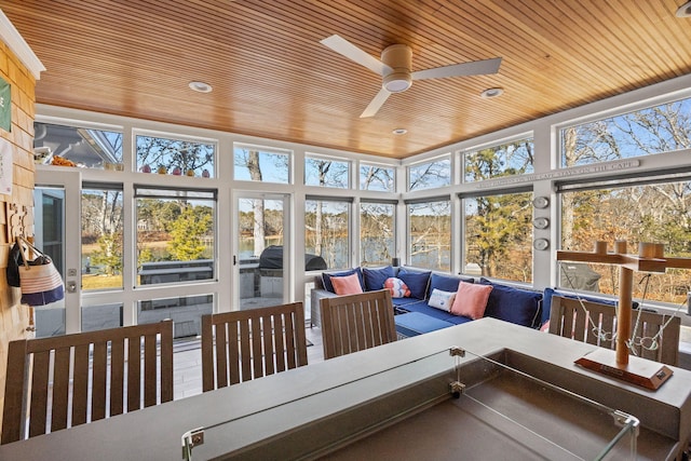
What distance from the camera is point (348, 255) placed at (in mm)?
5496

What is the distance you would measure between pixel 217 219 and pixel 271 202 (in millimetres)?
836

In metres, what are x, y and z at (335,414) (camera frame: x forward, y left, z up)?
(0.92, 0.03, -0.52)

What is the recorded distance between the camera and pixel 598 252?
1192 mm

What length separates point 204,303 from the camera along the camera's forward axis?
4.29 m

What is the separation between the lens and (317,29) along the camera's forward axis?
2143mm

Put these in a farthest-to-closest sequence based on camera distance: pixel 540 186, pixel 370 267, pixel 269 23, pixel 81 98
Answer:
pixel 370 267
pixel 540 186
pixel 81 98
pixel 269 23

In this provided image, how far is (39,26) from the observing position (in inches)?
81.6

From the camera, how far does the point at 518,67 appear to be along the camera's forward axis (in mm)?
2619

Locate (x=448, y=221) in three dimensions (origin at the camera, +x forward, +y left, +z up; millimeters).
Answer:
(5102, -1611, 135)

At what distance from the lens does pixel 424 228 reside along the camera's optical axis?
5.54 metres

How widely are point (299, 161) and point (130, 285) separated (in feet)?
8.88

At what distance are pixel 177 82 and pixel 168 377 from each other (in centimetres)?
256

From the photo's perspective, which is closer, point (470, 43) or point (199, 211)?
point (470, 43)

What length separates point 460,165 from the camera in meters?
4.89

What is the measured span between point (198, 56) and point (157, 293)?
9.18 feet

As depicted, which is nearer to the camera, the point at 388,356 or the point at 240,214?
the point at 388,356

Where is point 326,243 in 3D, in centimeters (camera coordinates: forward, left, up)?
(529, 31, -21)

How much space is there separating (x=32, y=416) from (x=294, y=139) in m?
4.08

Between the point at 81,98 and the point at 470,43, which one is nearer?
the point at 470,43

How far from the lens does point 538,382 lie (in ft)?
3.64

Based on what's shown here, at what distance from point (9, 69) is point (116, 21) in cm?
83

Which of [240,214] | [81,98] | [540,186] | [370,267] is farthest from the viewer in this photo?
[370,267]
